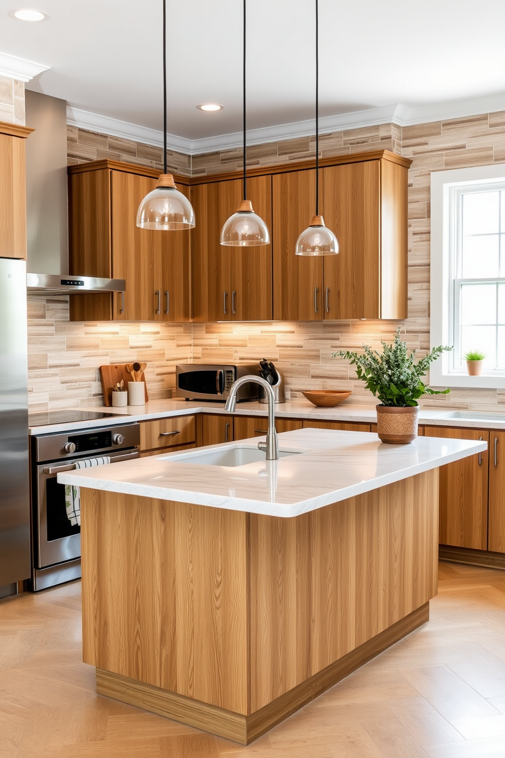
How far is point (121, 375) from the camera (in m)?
5.395
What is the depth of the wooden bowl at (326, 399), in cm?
519.1
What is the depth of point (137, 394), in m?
5.395
